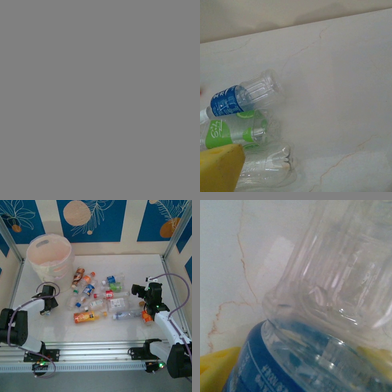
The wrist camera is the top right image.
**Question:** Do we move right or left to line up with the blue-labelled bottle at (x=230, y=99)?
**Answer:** left

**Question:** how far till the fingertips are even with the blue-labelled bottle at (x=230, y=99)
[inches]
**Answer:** 6.4 inches

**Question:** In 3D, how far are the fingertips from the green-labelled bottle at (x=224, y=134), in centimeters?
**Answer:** 19.9 centimeters

